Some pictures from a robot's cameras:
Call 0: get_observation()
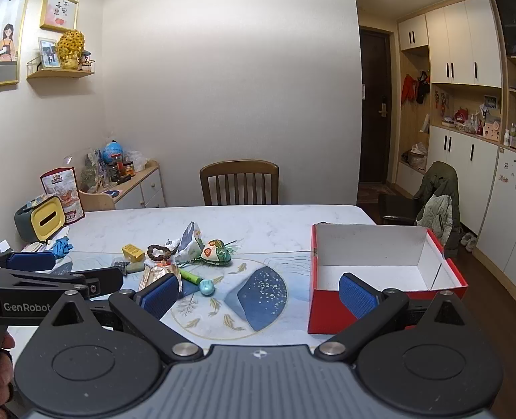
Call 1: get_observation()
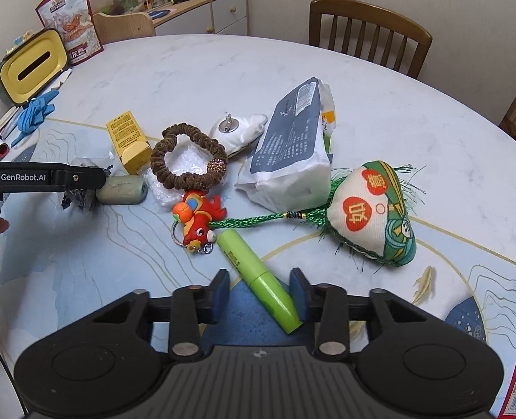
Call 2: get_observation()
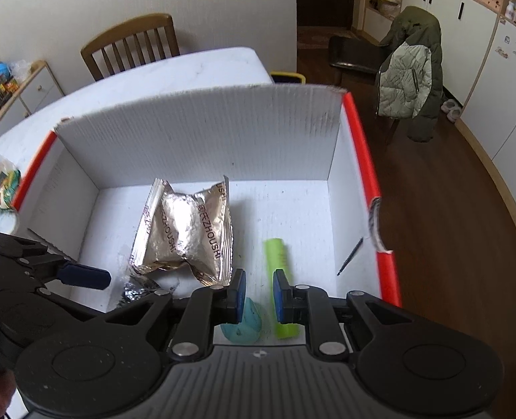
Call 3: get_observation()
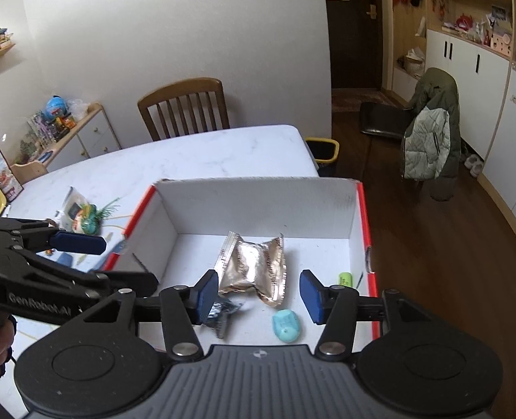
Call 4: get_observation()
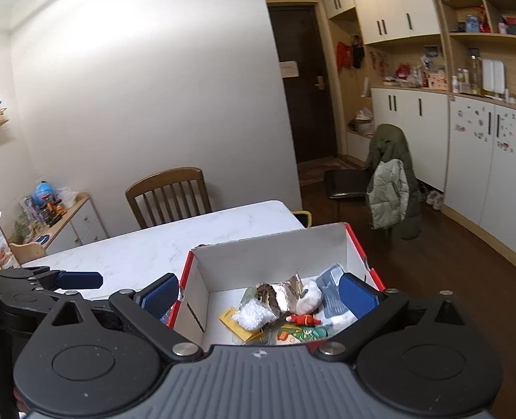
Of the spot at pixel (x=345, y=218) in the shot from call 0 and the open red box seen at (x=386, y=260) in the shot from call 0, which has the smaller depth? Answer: the open red box seen at (x=386, y=260) in the shot from call 0
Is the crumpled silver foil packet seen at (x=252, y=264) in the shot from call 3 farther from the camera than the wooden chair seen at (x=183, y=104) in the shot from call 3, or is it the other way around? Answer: the wooden chair
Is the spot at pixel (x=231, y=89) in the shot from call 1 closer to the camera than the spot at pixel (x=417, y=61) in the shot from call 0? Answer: yes
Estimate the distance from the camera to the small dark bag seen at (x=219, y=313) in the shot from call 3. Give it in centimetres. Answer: 27.7cm
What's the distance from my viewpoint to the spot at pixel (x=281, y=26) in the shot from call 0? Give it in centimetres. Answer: 116.9cm
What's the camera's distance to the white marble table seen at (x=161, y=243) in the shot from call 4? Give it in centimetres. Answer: 67.5cm
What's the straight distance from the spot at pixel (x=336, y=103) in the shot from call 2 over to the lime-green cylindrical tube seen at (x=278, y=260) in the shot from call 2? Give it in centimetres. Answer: 13.0cm
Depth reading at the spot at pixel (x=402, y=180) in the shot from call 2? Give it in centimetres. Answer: 113.6cm
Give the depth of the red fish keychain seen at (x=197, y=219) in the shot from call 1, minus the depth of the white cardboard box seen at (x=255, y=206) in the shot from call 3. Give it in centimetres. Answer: -15.6cm
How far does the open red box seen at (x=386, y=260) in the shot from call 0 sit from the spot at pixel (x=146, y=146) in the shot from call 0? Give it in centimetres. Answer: 145.5cm
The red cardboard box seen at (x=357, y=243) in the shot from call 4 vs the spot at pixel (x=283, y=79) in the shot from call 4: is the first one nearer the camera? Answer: yes
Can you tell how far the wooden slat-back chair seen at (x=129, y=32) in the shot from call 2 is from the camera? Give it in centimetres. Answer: 75.4cm
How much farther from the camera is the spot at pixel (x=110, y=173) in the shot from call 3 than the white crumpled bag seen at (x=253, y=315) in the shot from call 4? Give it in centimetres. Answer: 26.1cm
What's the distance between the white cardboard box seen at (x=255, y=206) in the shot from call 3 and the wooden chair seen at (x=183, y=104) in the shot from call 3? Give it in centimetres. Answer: 105.3cm
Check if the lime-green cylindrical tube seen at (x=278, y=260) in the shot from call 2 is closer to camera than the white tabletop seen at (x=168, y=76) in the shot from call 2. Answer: yes
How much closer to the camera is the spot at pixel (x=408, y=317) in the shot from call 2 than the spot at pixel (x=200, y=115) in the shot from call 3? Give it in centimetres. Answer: 114.1cm
